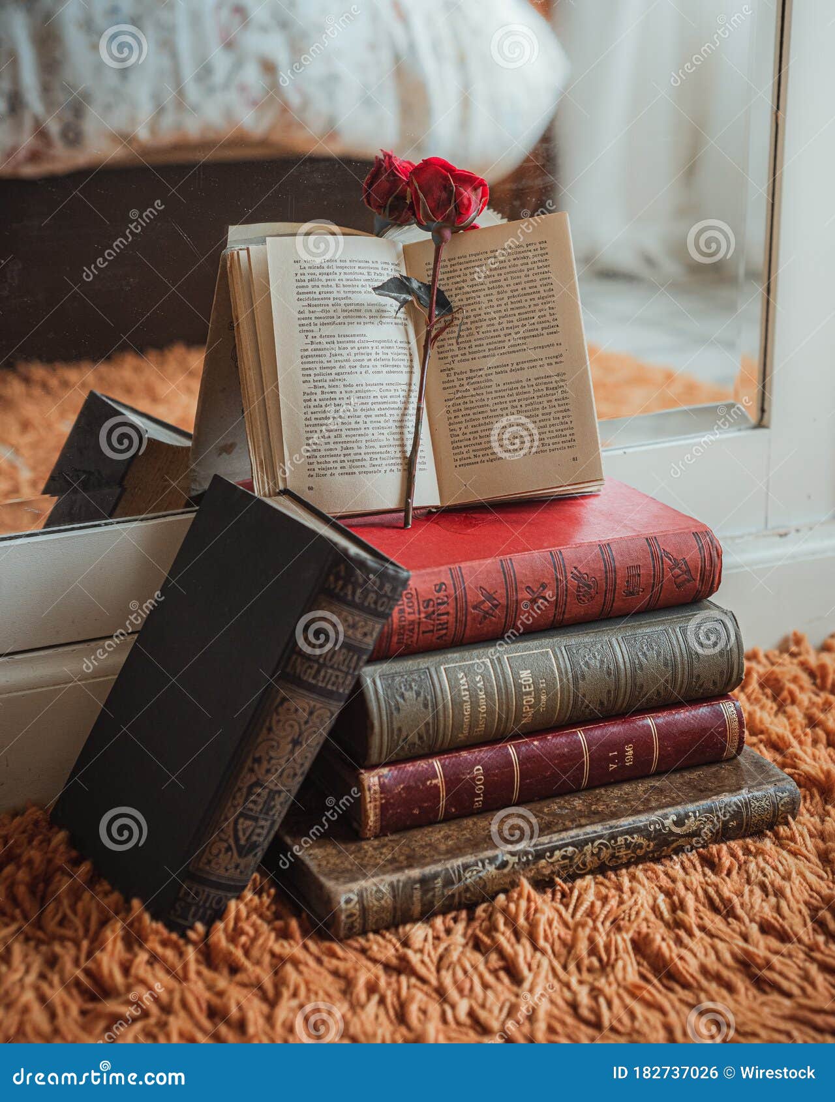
(1) How broad is the open book near (372, 369) (mm)? A rough figure will do.
Solution: Approximately 216 millimetres.
(2) Which measures more along its longest side: the black hardcover book near (224, 699) or the book page near (510, 366)?
Solution: That would be the black hardcover book.
(3) how wide is the book page near (510, 366), more than 220 millimetres? Write 1 for yes and 0 for no.
Solution: 0
(4) Depth to the book page near (510, 366), please. Use mm. A rough figure will do.
Solution: Looks like 911 millimetres.
(5) Guess the length of the dark red leather book near (531, 766). Use mm. A rough figure will do.
Solution: I make the dark red leather book near (531, 766) about 226 millimetres.
